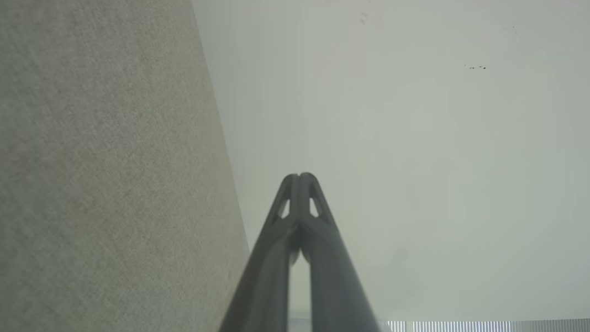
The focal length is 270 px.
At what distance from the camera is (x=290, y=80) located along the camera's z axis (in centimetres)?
59.9

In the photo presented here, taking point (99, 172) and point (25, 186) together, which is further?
point (99, 172)

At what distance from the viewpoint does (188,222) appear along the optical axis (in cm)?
28.2

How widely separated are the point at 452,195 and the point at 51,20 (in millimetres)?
805

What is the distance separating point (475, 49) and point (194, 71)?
54.7 cm

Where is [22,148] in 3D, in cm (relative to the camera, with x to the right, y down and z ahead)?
(-12.7, -0.8, 12.7)

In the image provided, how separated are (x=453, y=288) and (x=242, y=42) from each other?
3.332ft

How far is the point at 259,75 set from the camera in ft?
1.97

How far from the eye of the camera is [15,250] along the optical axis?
0.412 feet

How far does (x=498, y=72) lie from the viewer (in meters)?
0.54

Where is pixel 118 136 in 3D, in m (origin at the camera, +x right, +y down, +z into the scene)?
(-0.118, -0.020, 0.185)

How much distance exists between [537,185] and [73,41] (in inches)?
37.10

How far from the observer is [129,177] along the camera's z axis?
0.20 m

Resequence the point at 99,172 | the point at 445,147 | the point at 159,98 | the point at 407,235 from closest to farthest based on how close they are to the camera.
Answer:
1. the point at 99,172
2. the point at 159,98
3. the point at 445,147
4. the point at 407,235

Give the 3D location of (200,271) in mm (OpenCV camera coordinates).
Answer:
(-107, 119, 313)

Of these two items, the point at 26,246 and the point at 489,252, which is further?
the point at 489,252

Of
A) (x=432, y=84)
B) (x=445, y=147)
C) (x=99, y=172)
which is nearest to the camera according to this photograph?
(x=99, y=172)

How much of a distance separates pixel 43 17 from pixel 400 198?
757 mm

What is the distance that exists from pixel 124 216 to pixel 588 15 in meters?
0.79

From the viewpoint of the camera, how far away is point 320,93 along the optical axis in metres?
0.61

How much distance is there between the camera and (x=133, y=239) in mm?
202

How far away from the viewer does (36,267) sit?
5.31 inches

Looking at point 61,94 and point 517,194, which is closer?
point 61,94
